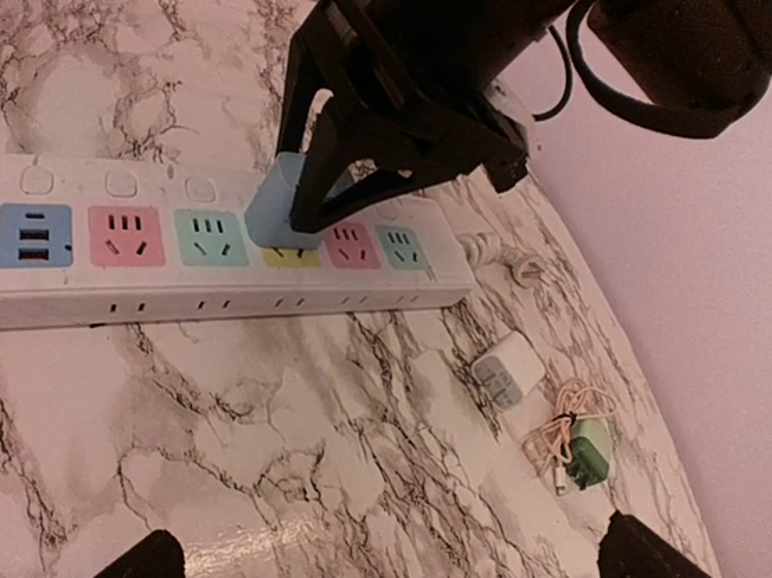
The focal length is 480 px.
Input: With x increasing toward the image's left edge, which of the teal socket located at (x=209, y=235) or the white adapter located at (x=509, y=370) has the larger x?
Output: the teal socket
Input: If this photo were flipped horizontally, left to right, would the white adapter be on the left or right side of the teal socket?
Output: left
